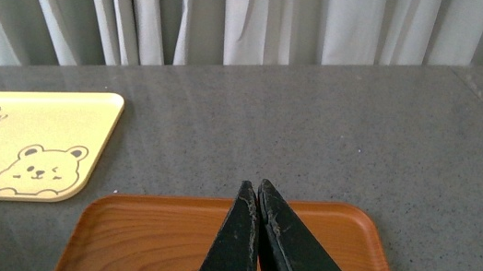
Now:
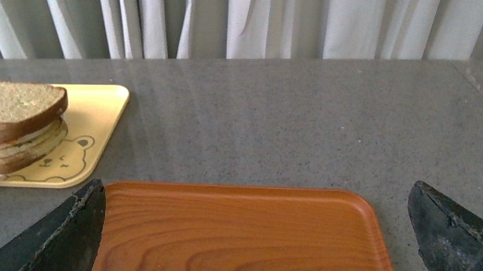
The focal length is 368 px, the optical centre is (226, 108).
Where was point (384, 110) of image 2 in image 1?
[384, 118]
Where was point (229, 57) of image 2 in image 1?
[226, 63]
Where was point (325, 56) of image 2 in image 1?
[324, 62]
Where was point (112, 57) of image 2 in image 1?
[108, 64]
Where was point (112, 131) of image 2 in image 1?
[107, 141]
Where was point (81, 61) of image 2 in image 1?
[76, 68]
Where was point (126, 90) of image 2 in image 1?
[121, 98]
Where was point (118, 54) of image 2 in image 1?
[113, 61]
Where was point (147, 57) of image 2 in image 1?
[143, 63]
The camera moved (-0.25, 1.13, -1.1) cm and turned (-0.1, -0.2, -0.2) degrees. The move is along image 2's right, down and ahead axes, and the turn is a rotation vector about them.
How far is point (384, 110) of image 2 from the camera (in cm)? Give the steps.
Match in image 1: (384, 118)
Lens distortion: small
Without the rotation = (384, 118) rotated by (0.1, 0.2, 0.2) degrees = (385, 118)
Disparity in y = 118 - 110 = 8 px, too small to triangulate
Depth by eye ≈ 54.8 cm
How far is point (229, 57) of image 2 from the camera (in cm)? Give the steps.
Match in image 1: (226, 63)
Lens distortion: small
Without the rotation = (226, 63) rotated by (0.1, 0.2, 0.2) degrees = (227, 62)
Disparity in y = 62 - 57 = 5 px, too small to triangulate
Depth by eye ≈ 70.3 cm
